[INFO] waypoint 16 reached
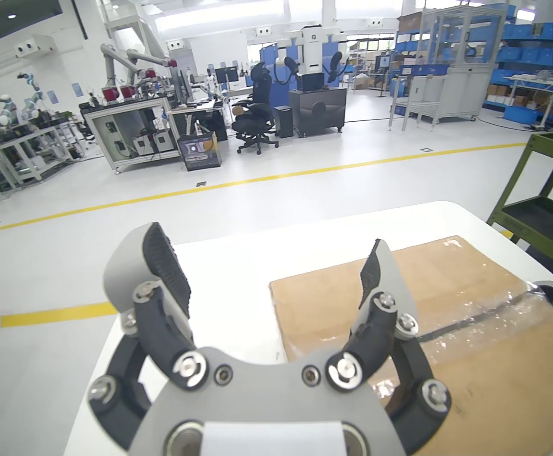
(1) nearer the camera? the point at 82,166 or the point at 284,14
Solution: the point at 82,166
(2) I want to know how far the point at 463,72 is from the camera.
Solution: about 2.98 m
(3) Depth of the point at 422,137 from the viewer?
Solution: about 3.01 m
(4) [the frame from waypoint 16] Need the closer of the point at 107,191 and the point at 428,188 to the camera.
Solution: the point at 428,188
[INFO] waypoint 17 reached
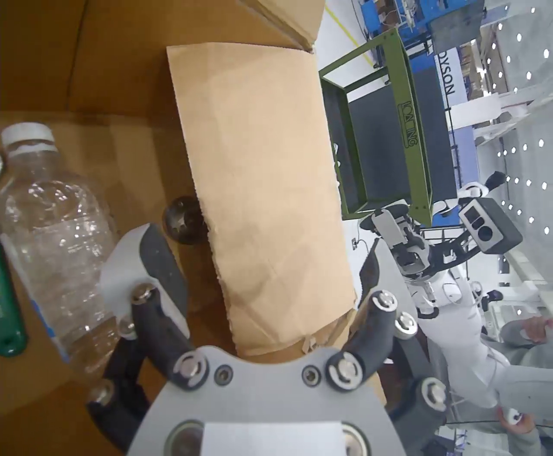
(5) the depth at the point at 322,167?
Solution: about 0.19 m
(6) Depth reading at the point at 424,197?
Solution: about 0.77 m
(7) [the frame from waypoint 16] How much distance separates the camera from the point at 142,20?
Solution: about 4.72 m
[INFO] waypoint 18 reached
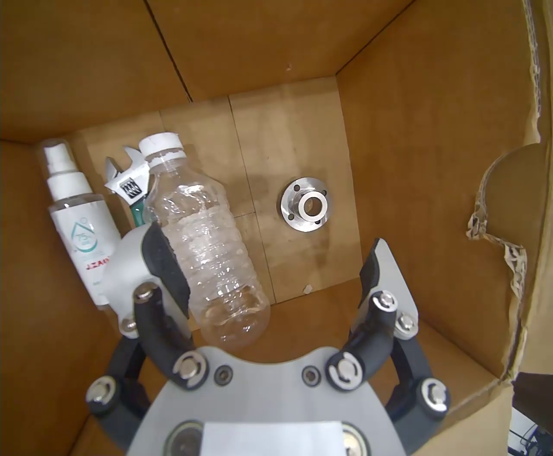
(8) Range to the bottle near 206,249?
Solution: about 0.16 m
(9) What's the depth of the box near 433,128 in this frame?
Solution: about 0.12 m
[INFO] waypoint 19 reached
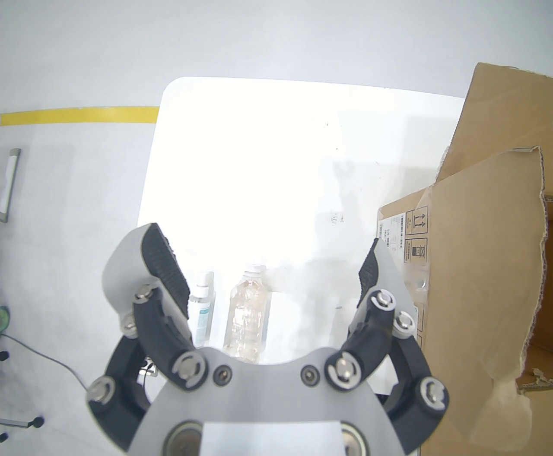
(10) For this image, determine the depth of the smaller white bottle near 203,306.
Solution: about 0.38 m
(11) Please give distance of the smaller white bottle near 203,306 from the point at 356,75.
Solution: about 1.29 m
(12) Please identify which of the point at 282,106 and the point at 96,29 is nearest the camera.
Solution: the point at 282,106
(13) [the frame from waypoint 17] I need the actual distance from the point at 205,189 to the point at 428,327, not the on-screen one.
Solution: about 0.47 m
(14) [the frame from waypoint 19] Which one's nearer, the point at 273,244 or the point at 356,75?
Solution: the point at 273,244
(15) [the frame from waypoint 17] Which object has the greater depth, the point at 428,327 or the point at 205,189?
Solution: the point at 428,327
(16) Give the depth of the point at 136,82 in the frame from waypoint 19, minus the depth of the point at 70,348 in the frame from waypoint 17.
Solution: 0.99 m
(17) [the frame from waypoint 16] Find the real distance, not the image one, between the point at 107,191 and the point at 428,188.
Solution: about 3.62 m
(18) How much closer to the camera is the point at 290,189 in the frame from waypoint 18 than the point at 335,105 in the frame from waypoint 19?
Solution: 0.21 m
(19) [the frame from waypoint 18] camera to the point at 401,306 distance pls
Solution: about 0.08 m
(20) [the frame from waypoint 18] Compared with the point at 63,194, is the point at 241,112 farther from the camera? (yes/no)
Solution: yes
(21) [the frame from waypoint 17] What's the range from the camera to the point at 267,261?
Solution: about 0.17 m
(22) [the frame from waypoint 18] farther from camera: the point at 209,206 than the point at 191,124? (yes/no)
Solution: no
